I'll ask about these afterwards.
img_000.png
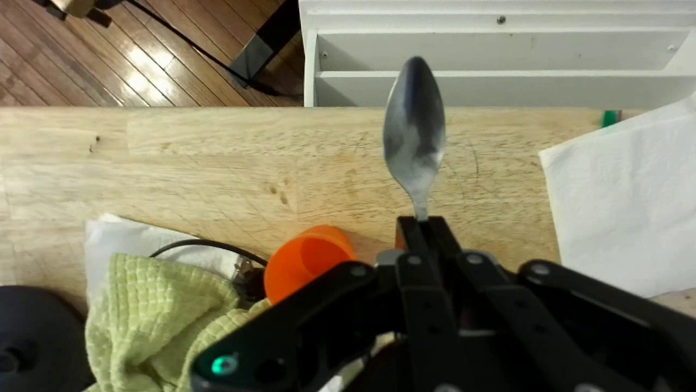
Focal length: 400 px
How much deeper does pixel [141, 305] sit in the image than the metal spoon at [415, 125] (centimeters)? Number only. 21.2
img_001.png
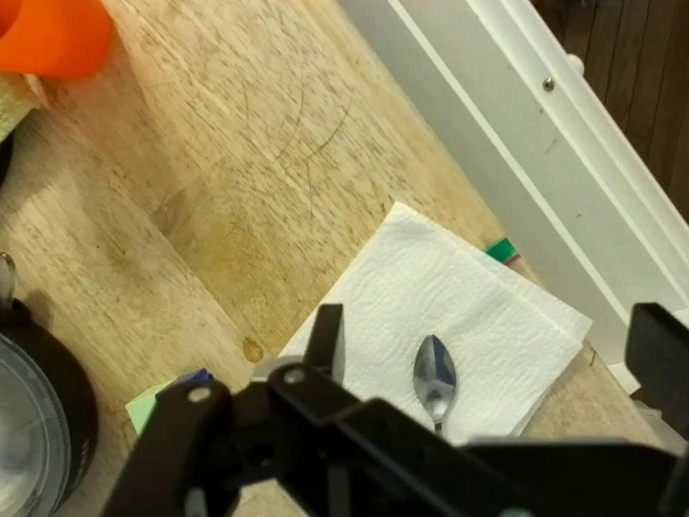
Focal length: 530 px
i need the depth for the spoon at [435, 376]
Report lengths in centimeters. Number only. 31.3
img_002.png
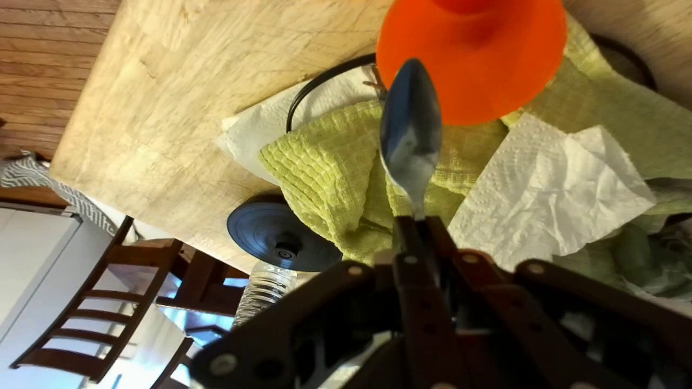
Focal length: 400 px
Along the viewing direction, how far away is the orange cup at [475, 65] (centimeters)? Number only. 21.2
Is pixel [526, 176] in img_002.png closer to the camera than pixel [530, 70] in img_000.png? yes
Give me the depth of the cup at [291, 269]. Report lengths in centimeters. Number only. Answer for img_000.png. 34.2
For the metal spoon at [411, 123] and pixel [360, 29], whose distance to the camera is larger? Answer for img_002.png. pixel [360, 29]
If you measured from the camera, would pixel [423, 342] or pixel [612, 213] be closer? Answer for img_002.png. pixel [423, 342]
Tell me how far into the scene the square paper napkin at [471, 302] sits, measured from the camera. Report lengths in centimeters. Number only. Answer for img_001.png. 31.5
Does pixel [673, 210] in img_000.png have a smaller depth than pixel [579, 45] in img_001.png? yes
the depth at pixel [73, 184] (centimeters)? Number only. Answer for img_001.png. 35.1
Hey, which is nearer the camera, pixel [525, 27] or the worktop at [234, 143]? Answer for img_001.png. worktop at [234, 143]
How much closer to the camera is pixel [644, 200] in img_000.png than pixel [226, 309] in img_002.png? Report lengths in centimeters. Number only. 84.0
